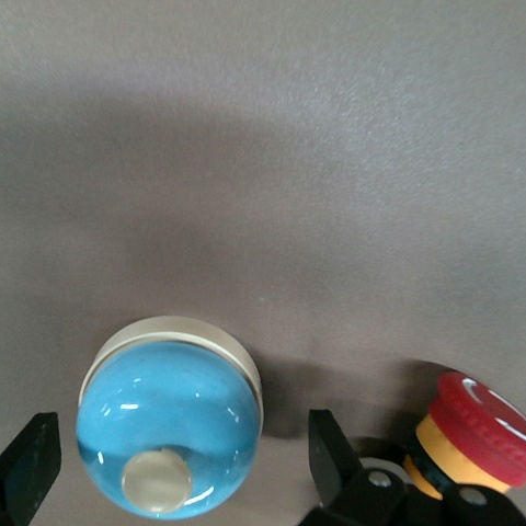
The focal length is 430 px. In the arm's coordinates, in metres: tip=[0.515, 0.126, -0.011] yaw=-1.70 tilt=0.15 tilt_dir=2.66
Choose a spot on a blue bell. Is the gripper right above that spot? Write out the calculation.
Blue bell: at (169, 422)
Going straight down, the gripper lands at: (183, 419)
Error right in the image ≈ 0.001 m
Error up in the image ≈ 0.026 m
Image right, in the arm's axes = (cos(yaw), sin(yaw)) = (cos(-1.70), sin(-1.70)) = (-0.129, -0.992)
Image up, in the arm's axes = (-sin(yaw), cos(yaw)) = (0.992, -0.129)
Move = error right × image right + error up × image up = 0.001 × (-0.129, -0.992) + 0.026 × (0.992, -0.129) = (0.026, -0.004) m
New position = tip + move = (0.515, 0.126) + (0.026, -0.004) = (0.541, 0.122) m
Length of the move = √(0.026² + (-0.004)²) = 0.026 m
Lined up (within 0.02 m)? 0.026 ≥ 0.02, so no
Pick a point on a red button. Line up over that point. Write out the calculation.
Red button: at (488, 433)
Going straight down, the gripper lands at: (183, 419)
Error right in the image ≈ 0.092 m
Error up in the image ≈ 0.020 m (measured parallel to the ground, though from here the point appears below the landing spot)
Image right, in the arm's axes = (cos(yaw), sin(yaw)) = (cos(-1.70), sin(-1.70)) = (-0.129, -0.992)
Image up, in the arm's axes = (-sin(yaw), cos(yaw)) = (0.992, -0.129)
Move = error right × image right + error up × image up = 0.092 × (-0.129, -0.992) + 0.020 × (0.992, -0.129) = (0.008, -0.094) m
New position = tip + move = (0.515, 0.126) + (0.008, -0.094) = (0.523, 0.032) m
Length of the move = √(0.008² + (-0.094)²) = 0.094 m
Lined up already (within 0.02 m)? 0.094 ≥ 0.02, so no
